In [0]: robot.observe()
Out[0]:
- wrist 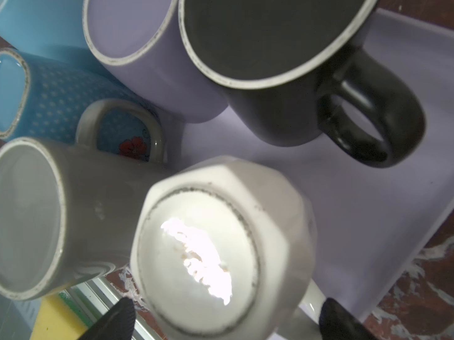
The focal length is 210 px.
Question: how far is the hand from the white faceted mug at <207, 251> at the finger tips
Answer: Roughly 4.2 cm

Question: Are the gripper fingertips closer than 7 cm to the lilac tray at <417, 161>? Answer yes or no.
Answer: No

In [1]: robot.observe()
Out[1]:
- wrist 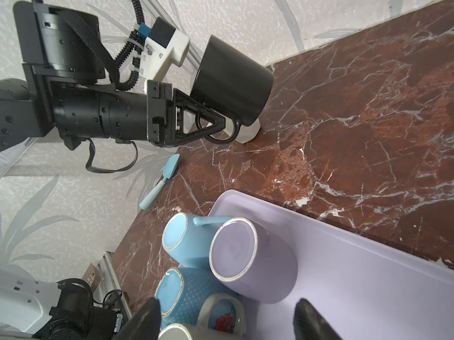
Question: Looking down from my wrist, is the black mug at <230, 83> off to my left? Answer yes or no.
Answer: No

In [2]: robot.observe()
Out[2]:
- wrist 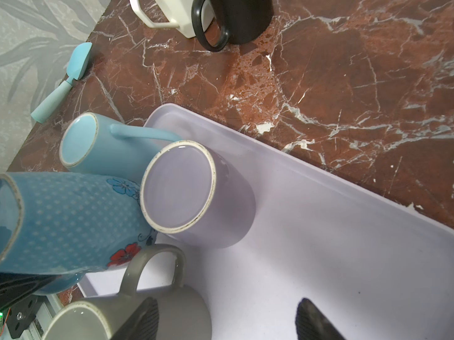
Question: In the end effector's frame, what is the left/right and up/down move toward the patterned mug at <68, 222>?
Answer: Left: 10.0 cm; up: 0.6 cm

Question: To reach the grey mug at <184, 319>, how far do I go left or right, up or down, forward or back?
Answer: Left: 3.2 cm; down: 9.2 cm; forward: 5.5 cm

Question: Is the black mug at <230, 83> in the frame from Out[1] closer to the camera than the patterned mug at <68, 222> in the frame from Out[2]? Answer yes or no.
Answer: No

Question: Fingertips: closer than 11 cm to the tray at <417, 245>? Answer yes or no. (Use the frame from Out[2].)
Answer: No

